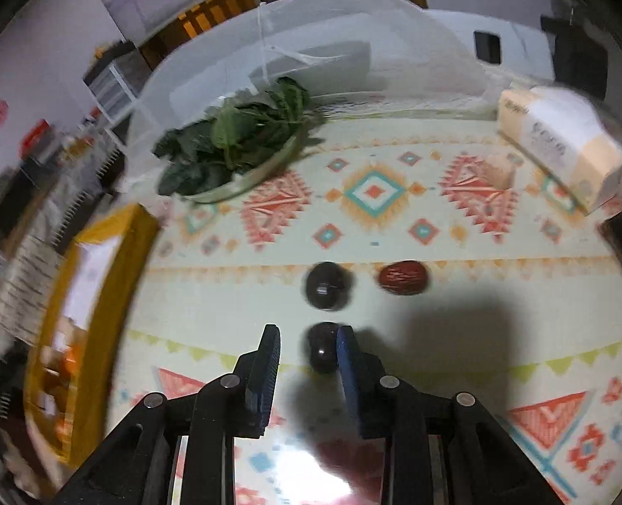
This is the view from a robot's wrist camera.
whether point (231, 56) is farther from the viewer than point (503, 394)
Return JSON.
Answer: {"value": true}
From this vantage point, how far off is point (406, 267) in mm? No need to be exact. Return JSON.
Answer: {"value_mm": 139}
what is distance between point (297, 382) and point (114, 337)
[mm] No need to be exact. Return JSON.
Answer: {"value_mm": 200}
Which is further into the scene, point (297, 382) or point (111, 396)? Return JSON.
Answer: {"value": "point (111, 396)"}
i need the depth for point (114, 337)
[mm] No need to be exact. Return JSON.
Answer: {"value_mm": 193}
Let me know the depth of point (440, 161). [mm] No need to be exact. Return JSON.
Answer: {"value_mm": 206}
what's the real distance point (111, 396) to point (406, 267)
[mm] No need to be exact. Return JSON.
Answer: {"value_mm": 281}
